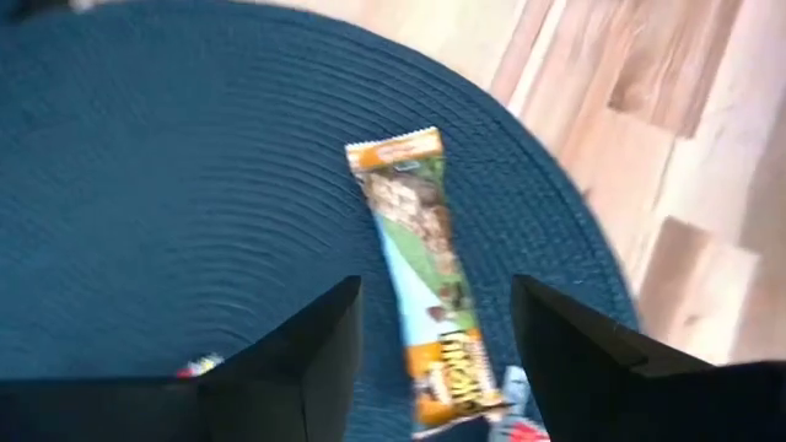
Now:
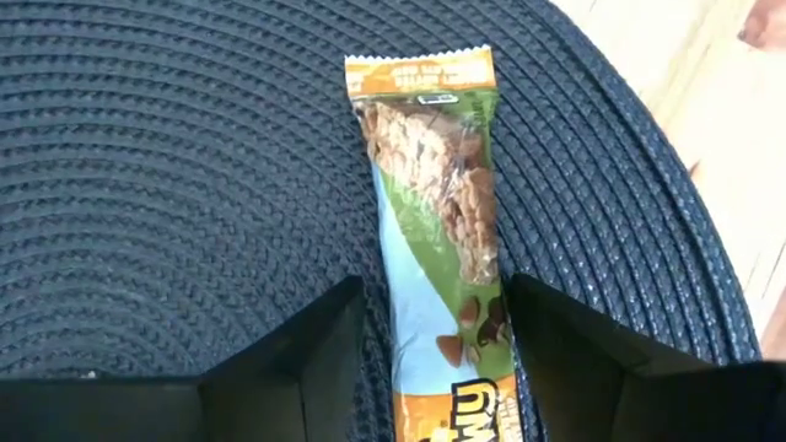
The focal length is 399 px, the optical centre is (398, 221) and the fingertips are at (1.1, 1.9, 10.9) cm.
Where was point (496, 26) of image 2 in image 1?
[451, 111]
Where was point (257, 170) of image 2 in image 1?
[305, 217]
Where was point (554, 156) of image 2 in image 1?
[495, 192]
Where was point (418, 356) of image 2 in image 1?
[415, 320]
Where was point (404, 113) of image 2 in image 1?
[388, 178]
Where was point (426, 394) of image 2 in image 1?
[423, 343]
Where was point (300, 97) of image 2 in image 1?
[328, 168]
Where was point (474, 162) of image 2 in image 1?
[435, 202]
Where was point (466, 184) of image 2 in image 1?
[431, 216]
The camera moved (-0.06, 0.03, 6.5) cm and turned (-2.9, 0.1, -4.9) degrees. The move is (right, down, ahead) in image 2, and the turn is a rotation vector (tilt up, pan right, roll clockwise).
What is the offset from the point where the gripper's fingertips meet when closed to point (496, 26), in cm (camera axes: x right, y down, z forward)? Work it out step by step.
Same point in image 1: (451, 111)
Lens distortion: small
Corrected for the turn = (451, 111) rotated by (2.9, -0.1, 4.9) degrees = (461, 94)
Shift in y = 94 - 26 = 68 px
Pixels from centre = 94 - 221 = -127 px
Depth = (focal length * move down - pixels from centre * move ahead) / shift = (399 * 0.03 - (-127) * 6.5) / 68 = (11.97 - (-825.5)) / 68 = 837.47 / 68 = 12.3 cm
Right of the camera = (x - centre x) * depth / focal length = (496 - 398) * 12.3 / 399 = 3.0 cm
Down from the camera = (y - centre y) * depth / focal length = (26 - 221) * 12.3 / 399 = -6.0 cm
From the fingertips = (right, down, depth) - fingertips = (3.0, -6.0, 12.3) - (1.1, 1.9, 10.9) = (1.9, -7.9, 1.4) cm
Would the fingertips close on that exact spot? no
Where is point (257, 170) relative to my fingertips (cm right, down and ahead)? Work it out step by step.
Same point in image 1: (305, 217)
Lens distortion: small
Corrected for the turn = (305, 217) rotated by (2.9, -0.1, 4.9) degrees = (306, 189)
Shift in x = 306 - 257 = 49 px
Pixels from centre = 306 - 398 = -92 px
Depth = (focal length * move right - pixels from centre * move ahead) / shift = (399 * (-0.06) - (-92) * 6.5) / 49 = (-23.94 - (-598)) / 49 = 574.06 / 49 = 11.7 cm
Right of the camera = (x - centre x) * depth / focal length = (257 - 398) * 11.7 / 399 = -4.1 cm
Down from the camera = (y - centre y) * depth / focal length = (170 - 221) * 11.7 / 399 = -1.5 cm
From the fingertips = (right, down, depth) - fingertips = (-4.1, -1.5, 11.7) - (1.1, 1.9, 10.9) = (-5.2, -3.4, 0.8) cm
Would the fingertips close on that exact spot? no
